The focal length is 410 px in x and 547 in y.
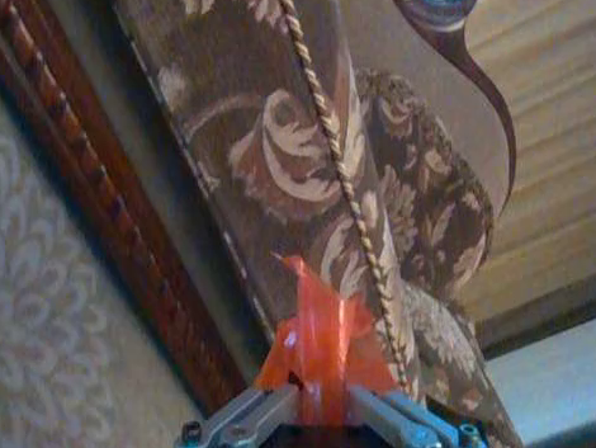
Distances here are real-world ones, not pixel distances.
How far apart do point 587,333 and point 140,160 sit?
2.71m

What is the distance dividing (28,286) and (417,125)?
105.0cm

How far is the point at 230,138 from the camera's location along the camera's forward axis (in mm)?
462

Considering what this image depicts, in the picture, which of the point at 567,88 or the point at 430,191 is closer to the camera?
the point at 430,191

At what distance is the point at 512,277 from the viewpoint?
277.9 centimetres

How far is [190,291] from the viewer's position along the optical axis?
2.184 feet

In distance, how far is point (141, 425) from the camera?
697 mm

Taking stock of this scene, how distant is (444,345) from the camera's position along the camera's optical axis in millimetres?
1176

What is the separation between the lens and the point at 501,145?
166.0 cm

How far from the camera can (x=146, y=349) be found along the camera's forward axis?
30.27 inches

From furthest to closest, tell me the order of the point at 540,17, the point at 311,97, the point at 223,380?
1. the point at 540,17
2. the point at 223,380
3. the point at 311,97

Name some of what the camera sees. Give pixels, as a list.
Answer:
- bag (311, 344)

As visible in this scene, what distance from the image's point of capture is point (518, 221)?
2.57 metres

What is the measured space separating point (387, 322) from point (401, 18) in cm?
102.6

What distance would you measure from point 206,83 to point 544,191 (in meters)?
2.59

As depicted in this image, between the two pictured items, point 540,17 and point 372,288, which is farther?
point 540,17

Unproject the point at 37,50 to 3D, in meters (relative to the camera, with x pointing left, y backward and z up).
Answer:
(0.305, -0.482, 0.152)

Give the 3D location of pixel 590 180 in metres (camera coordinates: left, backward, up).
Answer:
(-1.755, -2.483, 0.193)
